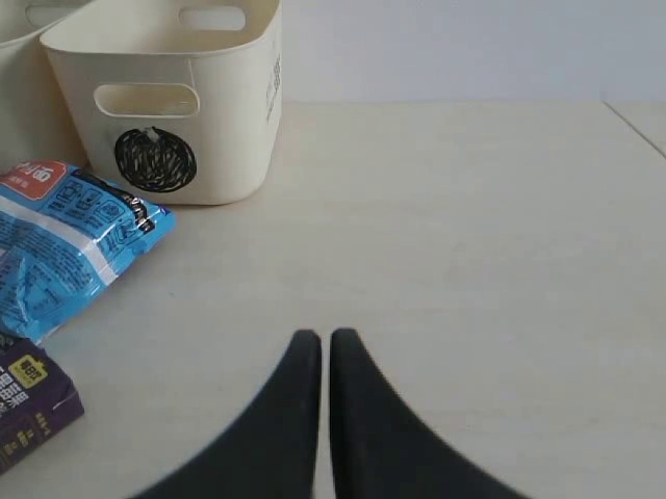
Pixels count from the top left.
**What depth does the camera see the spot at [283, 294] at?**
0.379 metres

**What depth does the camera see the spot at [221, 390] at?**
0.313 metres

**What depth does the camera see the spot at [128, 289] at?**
0.386 metres

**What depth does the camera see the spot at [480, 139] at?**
0.578 metres

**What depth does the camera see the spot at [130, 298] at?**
0.377 metres

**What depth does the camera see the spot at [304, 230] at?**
0.444 metres

